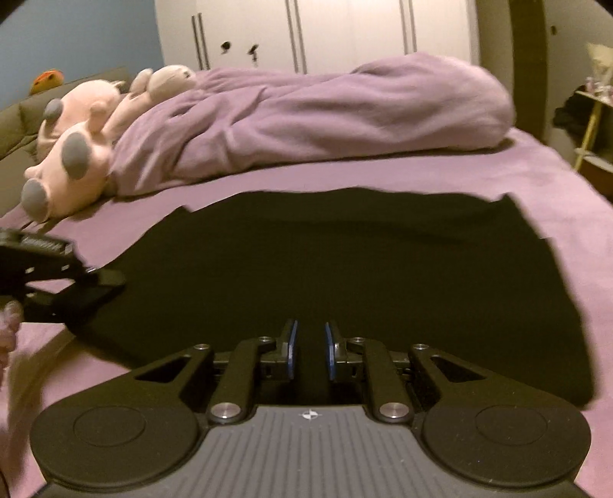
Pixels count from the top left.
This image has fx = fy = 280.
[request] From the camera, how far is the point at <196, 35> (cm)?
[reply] It's about 169.1 cm away.
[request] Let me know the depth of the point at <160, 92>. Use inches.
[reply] The point at <160, 92> sits about 25.2 in away.
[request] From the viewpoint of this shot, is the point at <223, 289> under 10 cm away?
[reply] Nope
